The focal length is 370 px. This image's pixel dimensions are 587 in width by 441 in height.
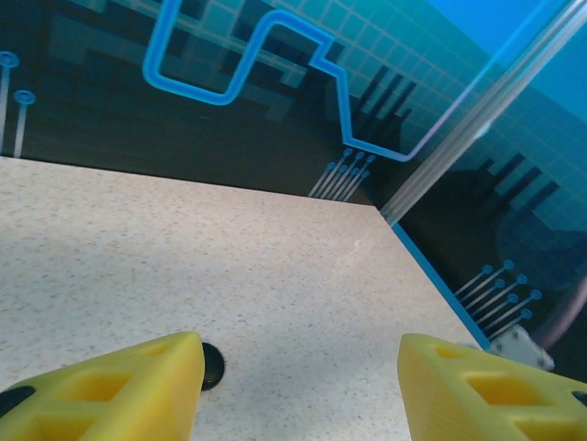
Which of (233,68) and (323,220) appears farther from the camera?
(323,220)

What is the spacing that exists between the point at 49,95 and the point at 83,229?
16.1cm

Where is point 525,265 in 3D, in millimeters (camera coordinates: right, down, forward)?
(463, 89, 717)

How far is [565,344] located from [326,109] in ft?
1.996

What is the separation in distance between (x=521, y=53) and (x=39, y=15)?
2.633ft

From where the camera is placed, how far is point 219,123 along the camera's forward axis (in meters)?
0.548

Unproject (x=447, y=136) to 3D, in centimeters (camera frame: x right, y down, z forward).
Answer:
(35.3, -19.3, 82.8)

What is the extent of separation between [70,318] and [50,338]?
0.083 feet

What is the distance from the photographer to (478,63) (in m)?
0.693

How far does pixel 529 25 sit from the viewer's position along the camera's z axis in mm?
673

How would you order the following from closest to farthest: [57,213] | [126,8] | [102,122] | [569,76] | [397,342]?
[126,8]
[57,213]
[102,122]
[397,342]
[569,76]

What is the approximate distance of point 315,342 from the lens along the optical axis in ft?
1.621

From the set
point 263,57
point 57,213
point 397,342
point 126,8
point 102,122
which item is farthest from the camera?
point 397,342

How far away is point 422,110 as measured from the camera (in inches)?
28.67

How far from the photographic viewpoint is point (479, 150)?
79.9 centimetres

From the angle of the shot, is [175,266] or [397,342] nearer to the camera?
[175,266]

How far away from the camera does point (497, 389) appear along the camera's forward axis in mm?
69

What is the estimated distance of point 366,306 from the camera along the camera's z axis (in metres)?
0.610

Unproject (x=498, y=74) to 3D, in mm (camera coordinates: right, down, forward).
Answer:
(423, -301, 739)

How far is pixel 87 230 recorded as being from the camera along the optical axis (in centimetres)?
43.0

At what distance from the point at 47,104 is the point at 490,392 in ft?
1.686

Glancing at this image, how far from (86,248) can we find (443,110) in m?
0.700

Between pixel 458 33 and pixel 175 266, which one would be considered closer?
pixel 175 266
